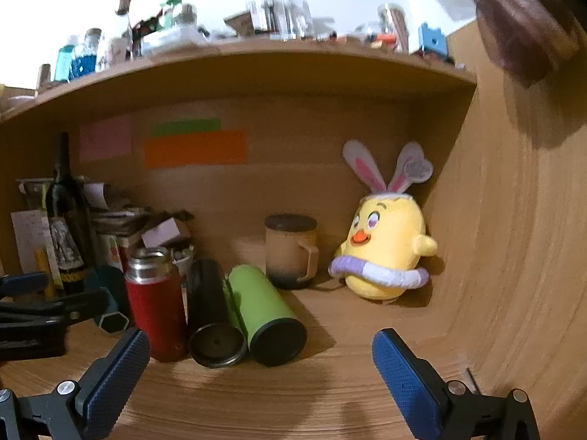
Prompt: How long would a straight line from the yellow chick plush at [385, 251] to the black cup at [214, 316] be?
Options: 28.0 inches | 16.7 inches | 46.7 inches | 10.0 inches
Response: 10.0 inches

Prompt: Would the green cup at [265, 316] make it through a 2 inches-wide passage?
Options: Yes | No
Response: No

Prompt: Of the green cup at [265, 316] and the yellow chick plush, which has the smaller depth?
Options: the yellow chick plush | the green cup
Response: the green cup

Prompt: From this vantage point, how far off is the beige lidded mug?
Options: 11.0 inches | 16.7 inches
Response: 16.7 inches

Prompt: depth from camera for the black cup at [214, 316]
Options: 10.8 inches | 7.3 inches
Response: 10.8 inches

